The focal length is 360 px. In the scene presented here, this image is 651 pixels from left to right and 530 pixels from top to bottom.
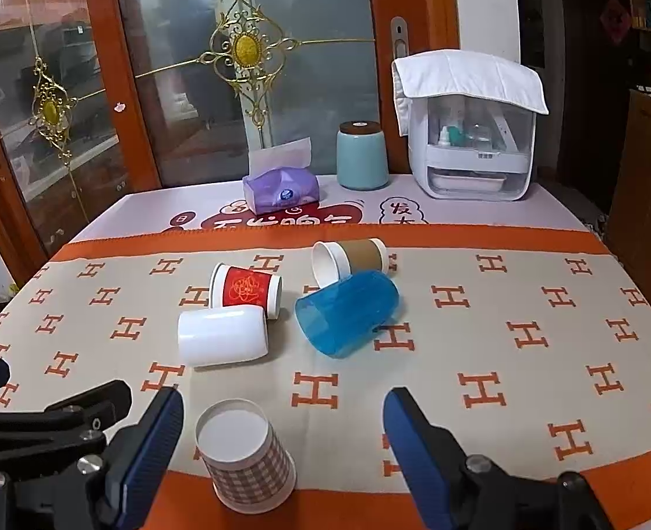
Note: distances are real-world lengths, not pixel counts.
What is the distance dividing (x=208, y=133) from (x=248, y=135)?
104 millimetres

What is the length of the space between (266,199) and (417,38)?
50.8 centimetres

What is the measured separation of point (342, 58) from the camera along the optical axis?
0.729 meters

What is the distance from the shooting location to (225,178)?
0.909 m

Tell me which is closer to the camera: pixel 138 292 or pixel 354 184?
pixel 138 292

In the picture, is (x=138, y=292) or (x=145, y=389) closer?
(x=145, y=389)

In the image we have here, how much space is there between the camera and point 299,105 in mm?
803

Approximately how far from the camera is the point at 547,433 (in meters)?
0.271

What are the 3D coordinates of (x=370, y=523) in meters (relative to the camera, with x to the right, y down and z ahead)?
(0.041, 0.199, 0.225)

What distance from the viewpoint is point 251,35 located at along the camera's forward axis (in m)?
0.693

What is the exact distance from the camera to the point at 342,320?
35.5 centimetres

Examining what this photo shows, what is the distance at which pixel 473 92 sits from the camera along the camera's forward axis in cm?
54.8

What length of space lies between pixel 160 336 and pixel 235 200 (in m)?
0.417

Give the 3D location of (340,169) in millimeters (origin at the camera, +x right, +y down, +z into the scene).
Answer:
(35, -206, 753)

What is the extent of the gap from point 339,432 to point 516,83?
0.665 m

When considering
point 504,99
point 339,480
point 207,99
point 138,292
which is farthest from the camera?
point 207,99

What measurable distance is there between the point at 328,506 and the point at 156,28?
3.232ft

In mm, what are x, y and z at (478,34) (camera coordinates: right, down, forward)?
(365, -529, 638)

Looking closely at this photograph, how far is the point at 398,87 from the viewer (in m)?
0.704

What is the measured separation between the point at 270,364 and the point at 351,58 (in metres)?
0.699

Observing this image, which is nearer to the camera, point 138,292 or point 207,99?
point 138,292

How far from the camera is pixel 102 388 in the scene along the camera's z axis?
0.411 feet

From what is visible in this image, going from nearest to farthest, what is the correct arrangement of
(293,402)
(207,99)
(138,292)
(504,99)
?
(293,402)
(138,292)
(504,99)
(207,99)
